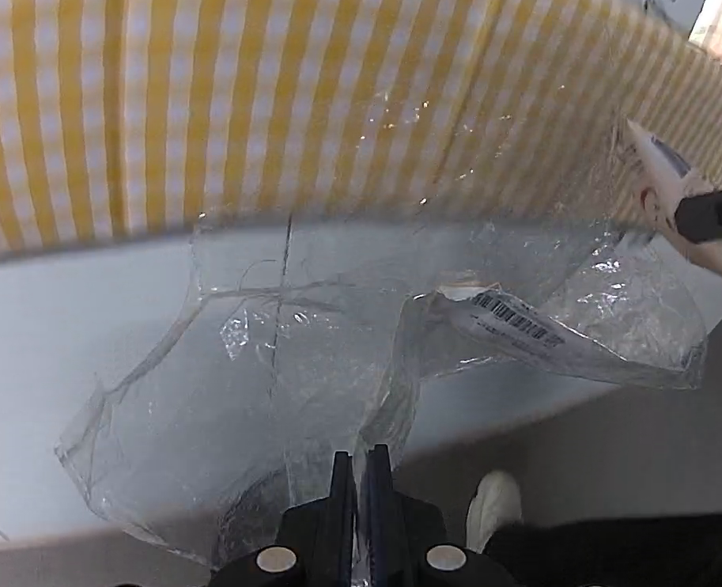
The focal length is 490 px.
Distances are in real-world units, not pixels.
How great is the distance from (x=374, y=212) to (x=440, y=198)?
47 mm

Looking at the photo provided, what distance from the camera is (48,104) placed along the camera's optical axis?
180 millimetres

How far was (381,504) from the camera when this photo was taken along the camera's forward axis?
93 mm

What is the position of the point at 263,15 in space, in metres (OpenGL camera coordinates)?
(-0.044, 0.129, -0.197)

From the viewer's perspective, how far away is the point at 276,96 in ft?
0.759

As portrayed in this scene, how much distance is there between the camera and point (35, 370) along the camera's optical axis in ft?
1.067

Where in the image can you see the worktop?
(46, 74)

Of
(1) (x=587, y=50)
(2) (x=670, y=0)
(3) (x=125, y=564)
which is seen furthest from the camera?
(2) (x=670, y=0)

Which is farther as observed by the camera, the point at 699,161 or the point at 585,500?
the point at 585,500

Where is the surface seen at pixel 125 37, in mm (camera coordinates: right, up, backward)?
(-103, 116, -177)

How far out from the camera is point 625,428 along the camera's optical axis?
99.5cm

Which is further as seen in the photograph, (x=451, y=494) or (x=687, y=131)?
(x=451, y=494)

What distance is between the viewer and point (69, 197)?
0.220 m

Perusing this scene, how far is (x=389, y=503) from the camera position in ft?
0.305

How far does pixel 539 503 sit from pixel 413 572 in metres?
0.892

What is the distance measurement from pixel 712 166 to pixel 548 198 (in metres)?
0.267

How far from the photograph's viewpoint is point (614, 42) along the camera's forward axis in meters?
0.275

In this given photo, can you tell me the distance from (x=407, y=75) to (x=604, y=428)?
0.997 m
